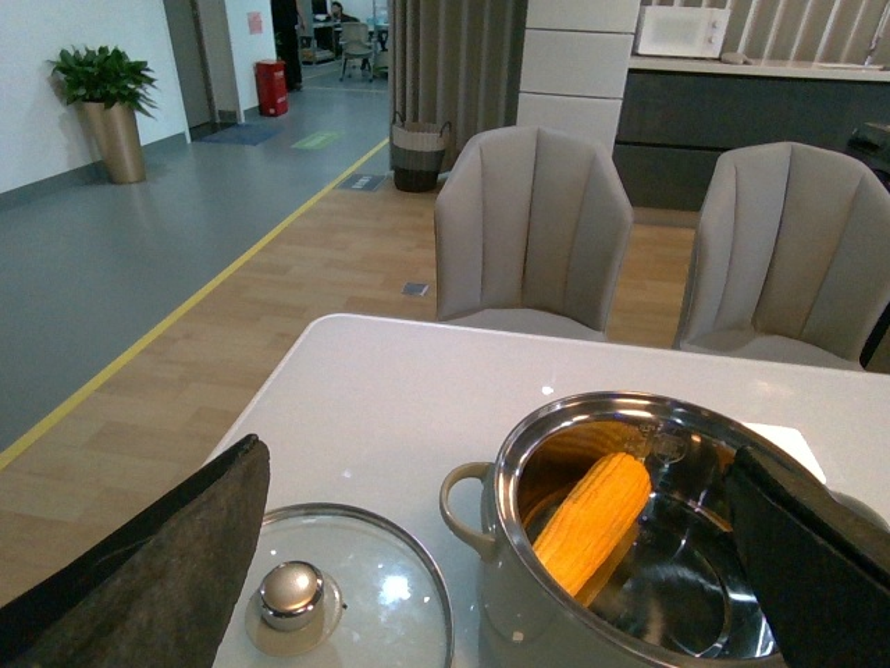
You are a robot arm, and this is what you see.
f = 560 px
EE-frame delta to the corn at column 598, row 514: right by 10.6 cm, down by 24.6 cm and forward by 21.3 cm
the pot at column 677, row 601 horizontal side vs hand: right
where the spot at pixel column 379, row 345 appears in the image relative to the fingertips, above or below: above
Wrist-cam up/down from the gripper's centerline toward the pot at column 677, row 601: down
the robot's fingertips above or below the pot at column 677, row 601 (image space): above
